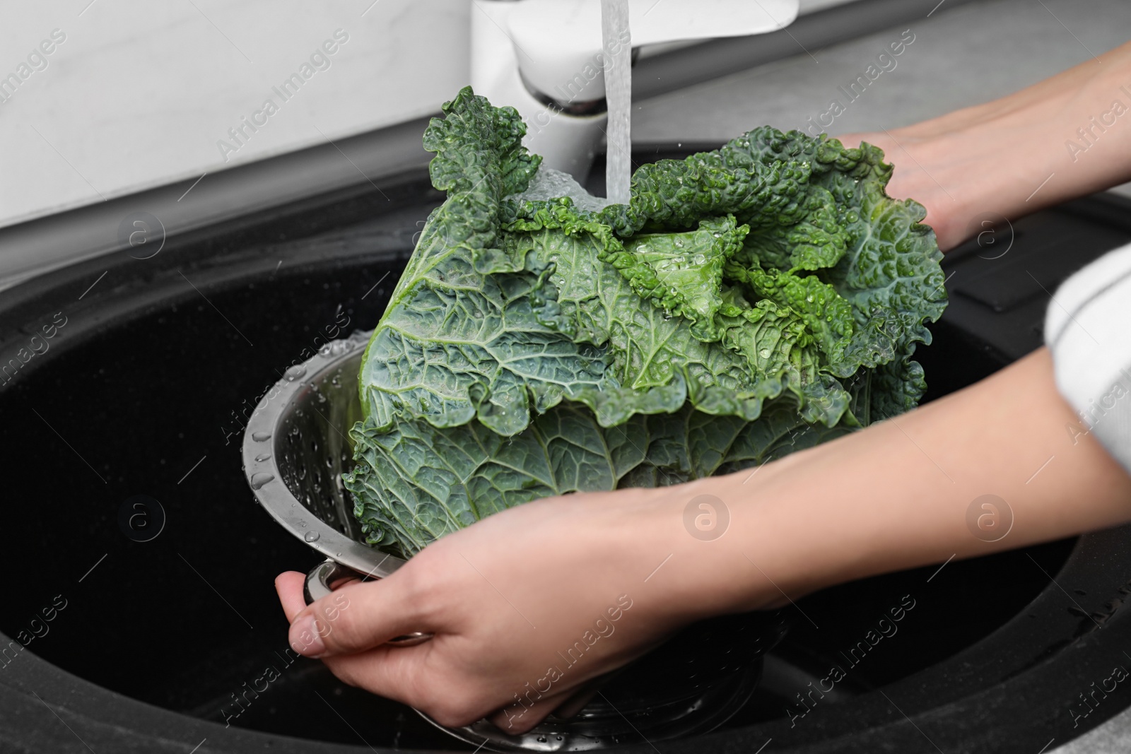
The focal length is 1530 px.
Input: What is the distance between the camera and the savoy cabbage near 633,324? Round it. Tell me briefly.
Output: Roughly 0.58m.
